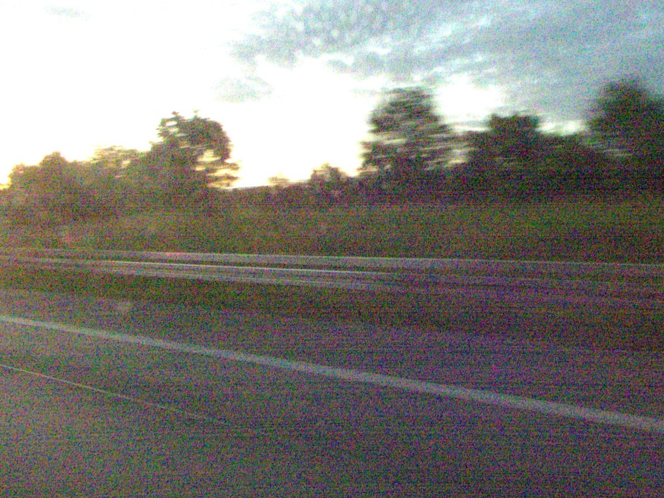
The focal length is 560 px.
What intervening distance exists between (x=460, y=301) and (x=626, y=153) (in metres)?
34.2

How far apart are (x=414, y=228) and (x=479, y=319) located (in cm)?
736

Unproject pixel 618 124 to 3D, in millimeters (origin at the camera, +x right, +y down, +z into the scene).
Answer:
(20420, -8527, 37155)

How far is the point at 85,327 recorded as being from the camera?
915cm

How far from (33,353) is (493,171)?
140 feet

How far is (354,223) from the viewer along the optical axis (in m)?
16.5

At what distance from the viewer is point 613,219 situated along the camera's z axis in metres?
12.1

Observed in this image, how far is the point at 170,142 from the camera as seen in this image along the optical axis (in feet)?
171

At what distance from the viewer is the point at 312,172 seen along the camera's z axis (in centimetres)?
7120

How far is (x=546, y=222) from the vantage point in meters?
12.0

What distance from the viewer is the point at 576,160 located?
134 ft

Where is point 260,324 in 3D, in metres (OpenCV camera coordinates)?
(-1.10, 1.14, 9.14)

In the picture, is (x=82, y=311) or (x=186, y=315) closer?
(x=186, y=315)

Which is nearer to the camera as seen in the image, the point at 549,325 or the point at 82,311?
the point at 549,325

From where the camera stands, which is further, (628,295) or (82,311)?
(82,311)

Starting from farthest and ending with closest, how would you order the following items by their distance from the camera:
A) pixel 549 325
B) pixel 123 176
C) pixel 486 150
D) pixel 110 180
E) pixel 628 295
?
pixel 110 180 → pixel 123 176 → pixel 486 150 → pixel 549 325 → pixel 628 295

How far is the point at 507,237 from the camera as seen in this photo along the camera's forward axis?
40.8ft

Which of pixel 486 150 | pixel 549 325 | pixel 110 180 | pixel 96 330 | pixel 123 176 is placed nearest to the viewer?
pixel 549 325

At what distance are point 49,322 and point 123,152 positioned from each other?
6263 centimetres

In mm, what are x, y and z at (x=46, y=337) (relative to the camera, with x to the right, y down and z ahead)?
(-3953, 1179, 8459)

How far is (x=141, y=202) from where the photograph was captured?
57.7 metres

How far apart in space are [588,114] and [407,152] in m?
20.7

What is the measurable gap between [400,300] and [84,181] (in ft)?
214
